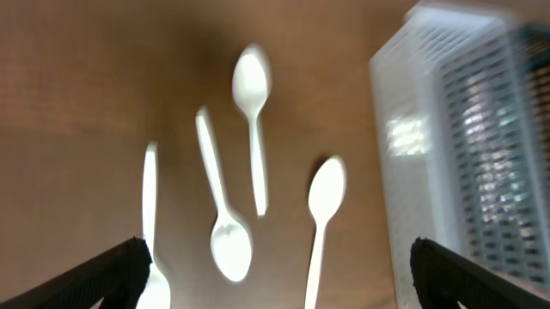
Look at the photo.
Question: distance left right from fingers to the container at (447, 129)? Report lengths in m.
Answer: right: 0.224

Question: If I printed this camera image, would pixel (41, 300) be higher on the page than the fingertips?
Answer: No.

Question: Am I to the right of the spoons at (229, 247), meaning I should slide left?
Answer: Yes.

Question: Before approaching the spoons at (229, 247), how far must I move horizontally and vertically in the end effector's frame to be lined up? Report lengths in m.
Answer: left: 0.045, down: 0.127

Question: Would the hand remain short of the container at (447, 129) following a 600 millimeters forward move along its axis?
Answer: No.

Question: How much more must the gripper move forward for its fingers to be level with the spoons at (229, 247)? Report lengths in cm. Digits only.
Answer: 13.2

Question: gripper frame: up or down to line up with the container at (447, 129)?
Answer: down

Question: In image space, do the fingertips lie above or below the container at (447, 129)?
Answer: Below.

